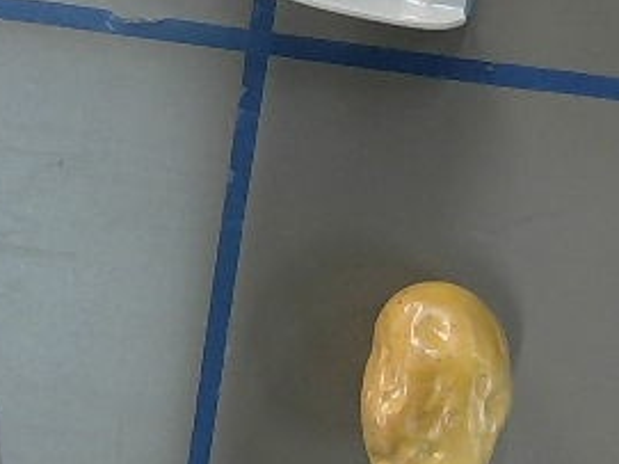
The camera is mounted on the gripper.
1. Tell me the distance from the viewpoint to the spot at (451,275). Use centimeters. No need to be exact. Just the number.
48
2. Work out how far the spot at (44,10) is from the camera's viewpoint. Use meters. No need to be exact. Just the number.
0.44
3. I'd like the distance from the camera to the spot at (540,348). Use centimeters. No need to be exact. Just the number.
49
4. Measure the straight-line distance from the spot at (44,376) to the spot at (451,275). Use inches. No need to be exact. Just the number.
7
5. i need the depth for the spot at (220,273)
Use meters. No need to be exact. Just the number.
0.47
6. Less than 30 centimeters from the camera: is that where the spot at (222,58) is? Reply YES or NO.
NO.
